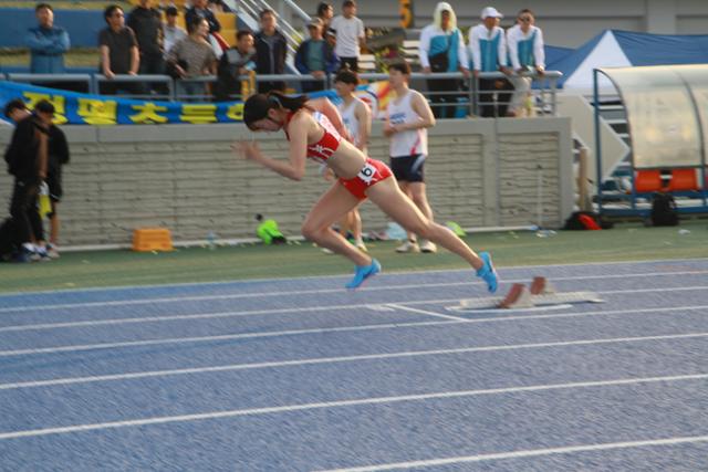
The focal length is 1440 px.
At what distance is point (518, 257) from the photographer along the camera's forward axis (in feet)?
54.0

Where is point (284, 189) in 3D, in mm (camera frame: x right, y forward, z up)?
(-950, 19797, 638)

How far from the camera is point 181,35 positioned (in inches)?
766

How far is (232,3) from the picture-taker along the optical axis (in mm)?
23969

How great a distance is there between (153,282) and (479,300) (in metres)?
4.05

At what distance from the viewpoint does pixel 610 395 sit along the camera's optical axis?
24.4 ft

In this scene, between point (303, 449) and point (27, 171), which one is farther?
point (27, 171)

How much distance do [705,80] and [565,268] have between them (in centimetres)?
832

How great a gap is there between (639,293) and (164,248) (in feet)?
26.2

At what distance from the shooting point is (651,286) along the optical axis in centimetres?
1270

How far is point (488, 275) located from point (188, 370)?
11.1 feet

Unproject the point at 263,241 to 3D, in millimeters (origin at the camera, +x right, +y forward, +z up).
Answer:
(-1220, 19500, -75)

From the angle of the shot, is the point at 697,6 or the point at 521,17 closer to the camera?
the point at 521,17

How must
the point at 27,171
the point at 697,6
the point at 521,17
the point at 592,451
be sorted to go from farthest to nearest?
the point at 697,6 > the point at 521,17 > the point at 27,171 > the point at 592,451

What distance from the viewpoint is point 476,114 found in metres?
21.0

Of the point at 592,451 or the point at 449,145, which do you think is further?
the point at 449,145

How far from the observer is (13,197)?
16.9m

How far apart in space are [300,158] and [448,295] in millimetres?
2609

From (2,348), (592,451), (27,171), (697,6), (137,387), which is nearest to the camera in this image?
(592,451)

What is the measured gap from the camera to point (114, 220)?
61.8 ft

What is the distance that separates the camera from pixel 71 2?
23.7 metres

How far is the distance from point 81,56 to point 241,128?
3532 mm

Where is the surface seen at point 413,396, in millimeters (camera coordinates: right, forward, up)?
(309, 7516, -836)
